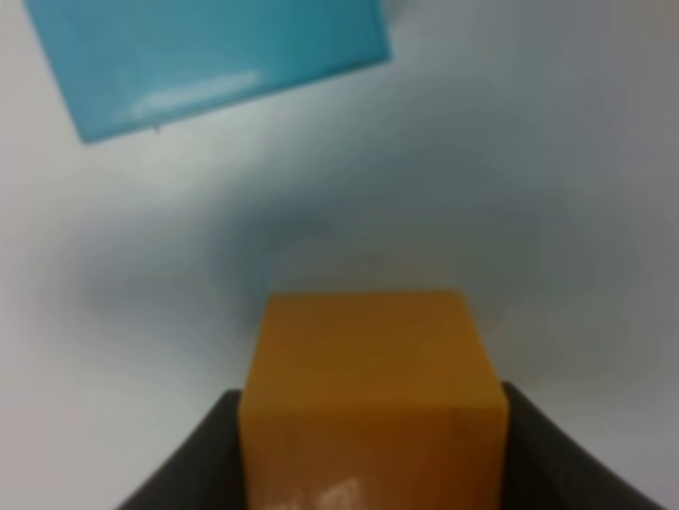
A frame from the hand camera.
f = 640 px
farther of point (614, 62) and point (277, 19): point (614, 62)
the orange block at (370, 388) to point (460, 349) dist: 2.2 centimeters
the orange block at (370, 388) distance from lens: 10.9 centimeters
point (48, 307) depth value: 14.1 centimeters
point (460, 349) depth (from camera): 12.2 centimeters
